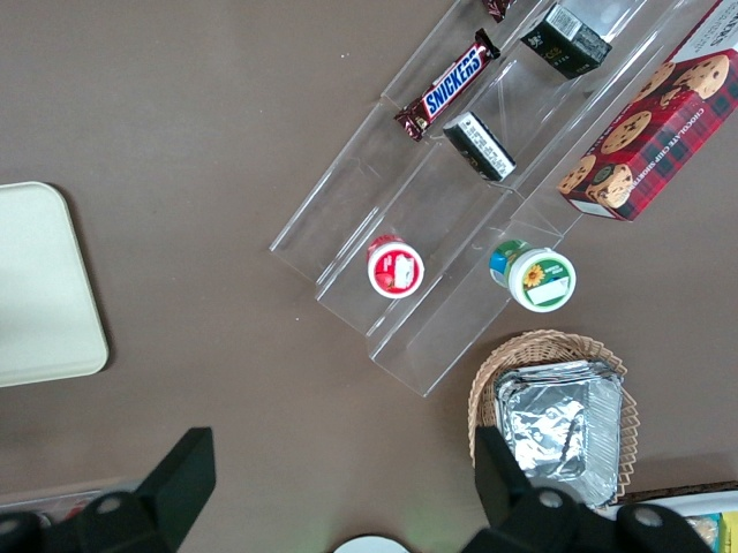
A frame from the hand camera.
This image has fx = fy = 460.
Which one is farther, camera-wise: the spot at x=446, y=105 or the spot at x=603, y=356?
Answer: the spot at x=603, y=356
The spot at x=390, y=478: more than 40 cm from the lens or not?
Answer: yes
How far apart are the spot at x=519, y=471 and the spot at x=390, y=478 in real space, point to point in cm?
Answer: 62.3 cm
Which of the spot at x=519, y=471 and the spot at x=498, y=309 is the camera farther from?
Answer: the spot at x=498, y=309
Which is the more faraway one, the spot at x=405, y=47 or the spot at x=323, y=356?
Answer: the spot at x=323, y=356
